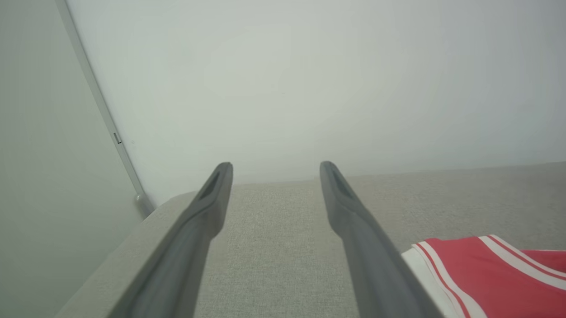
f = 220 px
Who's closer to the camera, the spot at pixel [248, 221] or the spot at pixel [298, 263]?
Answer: The spot at pixel [298, 263]
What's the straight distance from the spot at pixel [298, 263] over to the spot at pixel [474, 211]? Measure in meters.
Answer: About 0.270 m
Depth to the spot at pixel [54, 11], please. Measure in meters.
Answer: About 0.504 m
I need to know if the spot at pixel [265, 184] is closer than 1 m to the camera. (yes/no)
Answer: Yes
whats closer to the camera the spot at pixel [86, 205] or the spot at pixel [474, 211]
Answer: The spot at pixel [474, 211]
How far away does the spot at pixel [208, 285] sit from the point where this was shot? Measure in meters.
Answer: About 0.274 m
